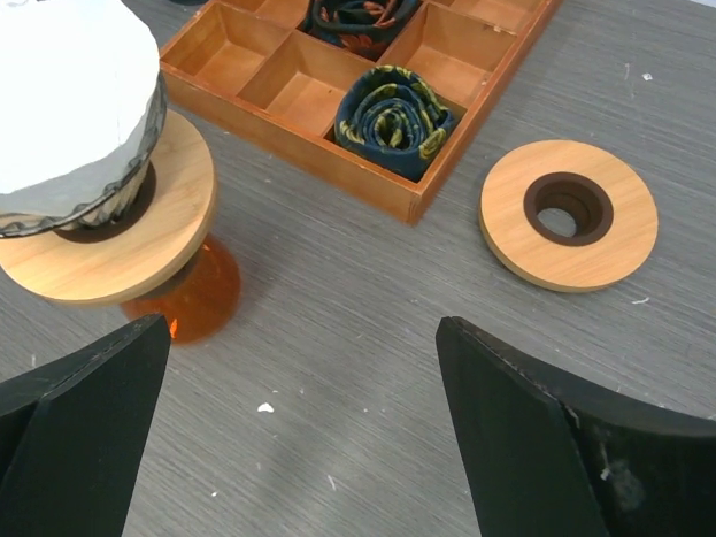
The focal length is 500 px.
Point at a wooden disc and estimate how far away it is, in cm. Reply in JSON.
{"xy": [563, 175], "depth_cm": 36.2}
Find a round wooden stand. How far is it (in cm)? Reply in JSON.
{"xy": [161, 260], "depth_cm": 23.6}
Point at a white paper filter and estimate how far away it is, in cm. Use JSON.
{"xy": [22, 110], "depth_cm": 18.6}
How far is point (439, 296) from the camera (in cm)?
36.1
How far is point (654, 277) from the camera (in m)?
0.352
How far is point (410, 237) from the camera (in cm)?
38.2
